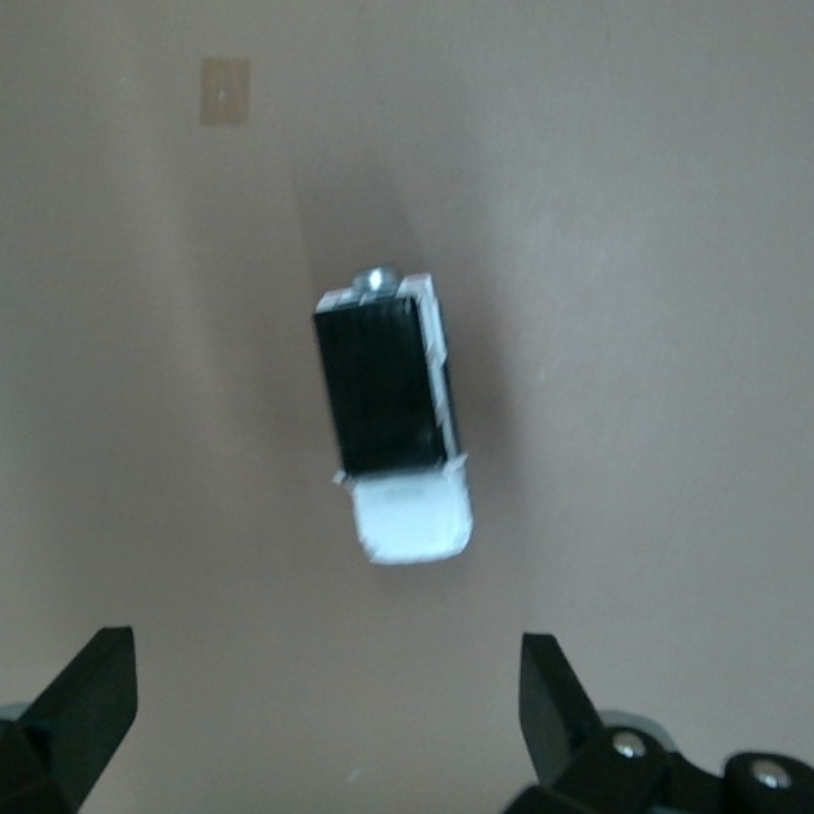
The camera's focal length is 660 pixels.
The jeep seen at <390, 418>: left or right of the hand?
Right.
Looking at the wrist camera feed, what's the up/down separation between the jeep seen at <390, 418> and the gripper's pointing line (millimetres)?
47 millimetres up.
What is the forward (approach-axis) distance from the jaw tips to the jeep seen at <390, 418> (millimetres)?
Around 86 millimetres.
